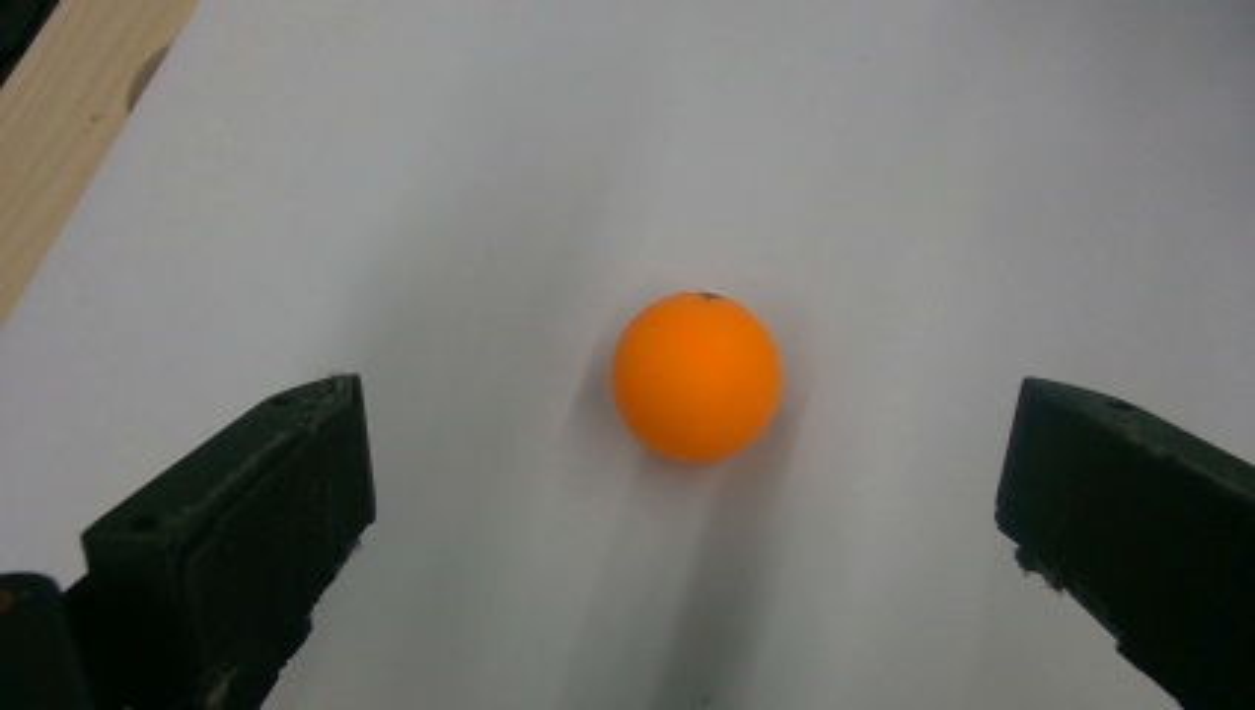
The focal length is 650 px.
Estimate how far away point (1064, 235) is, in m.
0.179
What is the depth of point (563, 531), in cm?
17.4
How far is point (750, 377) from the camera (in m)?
0.144
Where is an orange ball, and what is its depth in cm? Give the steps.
Location: (694, 371)
Edges: (697, 294), (697, 462)
Span in the image = 462 − 294 = 168 px
True span ≈ 3.9 cm
Depth = focal length × true span / span in the image = 650 × 3.9 / 168 = 15.1 cm
